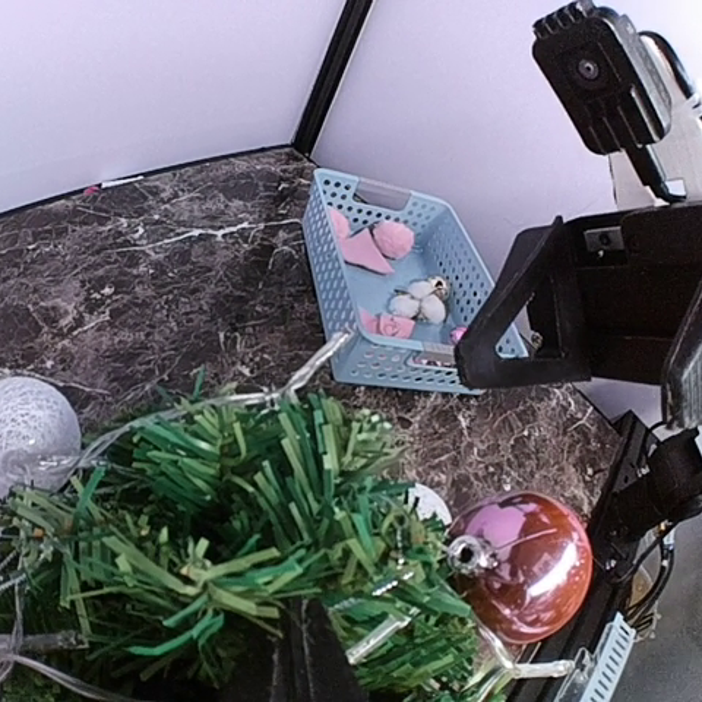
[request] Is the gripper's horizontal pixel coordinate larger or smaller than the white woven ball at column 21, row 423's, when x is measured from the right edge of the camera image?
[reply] smaller
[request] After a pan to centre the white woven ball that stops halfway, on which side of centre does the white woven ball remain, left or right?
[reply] left
